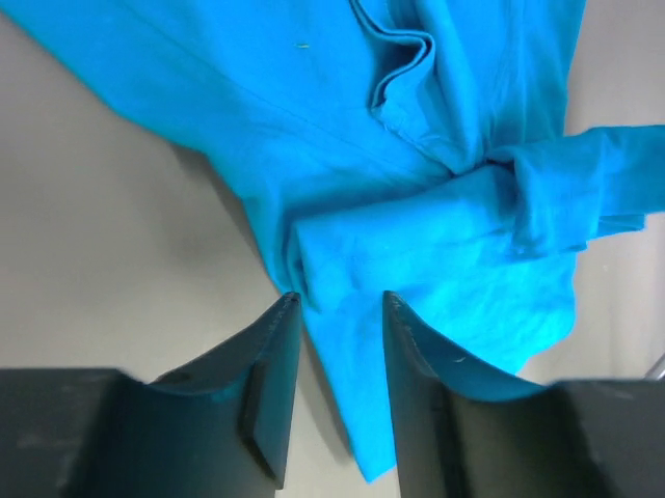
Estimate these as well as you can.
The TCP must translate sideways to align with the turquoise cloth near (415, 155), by 35mm right.
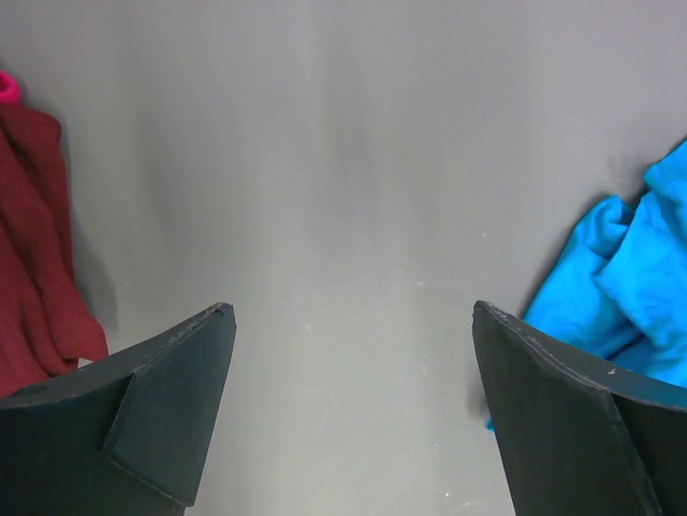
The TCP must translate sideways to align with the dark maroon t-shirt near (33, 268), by 171mm left.
